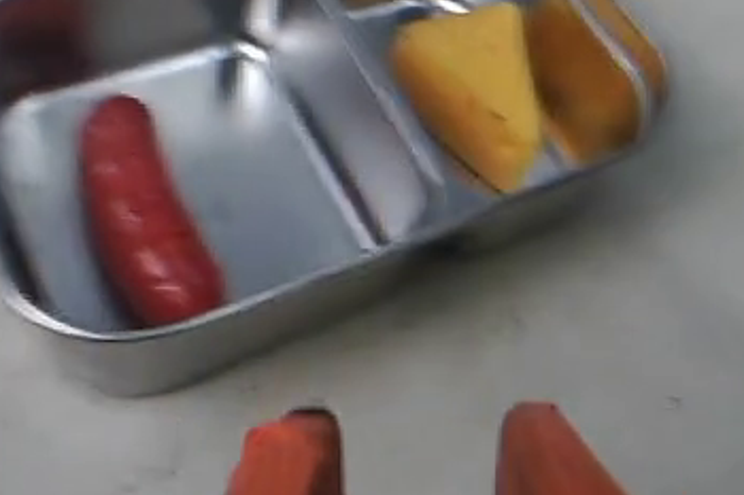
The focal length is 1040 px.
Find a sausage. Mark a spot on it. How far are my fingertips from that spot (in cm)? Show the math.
Where the fingertips would meet: pixel (421, 488), depth: about 12.0 cm
Sausage: pixel (151, 251), depth: about 31.2 cm
Ahead = object depth - fingertip depth = 31.2 - 12.0 = 19.2 cm
Right of the fingertips: about -7.8 cm
Down from the fingertips: about -1.9 cm
Distance = sqrt(ahead^2 + right^2 + down^2) = sqrt(19.2^2 + (-7.8)^2 + (-1.9)^2) = 20.8 cm
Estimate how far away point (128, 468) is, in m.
0.305
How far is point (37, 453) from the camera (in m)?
0.303
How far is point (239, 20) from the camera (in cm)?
39.1
